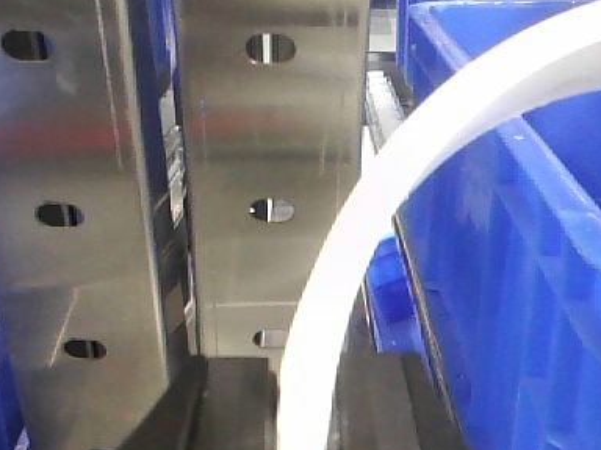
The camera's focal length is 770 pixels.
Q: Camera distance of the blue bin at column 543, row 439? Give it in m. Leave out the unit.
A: 0.264
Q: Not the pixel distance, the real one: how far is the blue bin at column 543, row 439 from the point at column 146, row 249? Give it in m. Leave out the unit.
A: 0.148
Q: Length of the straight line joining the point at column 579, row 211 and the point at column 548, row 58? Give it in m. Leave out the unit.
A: 0.131
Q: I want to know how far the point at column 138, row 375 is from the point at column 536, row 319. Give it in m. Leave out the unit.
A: 0.136
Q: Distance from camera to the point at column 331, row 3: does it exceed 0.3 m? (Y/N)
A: N
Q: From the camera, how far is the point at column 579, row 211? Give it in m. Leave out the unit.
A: 0.233
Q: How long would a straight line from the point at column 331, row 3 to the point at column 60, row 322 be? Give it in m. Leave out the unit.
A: 0.122
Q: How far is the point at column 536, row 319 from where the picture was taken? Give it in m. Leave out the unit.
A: 0.273
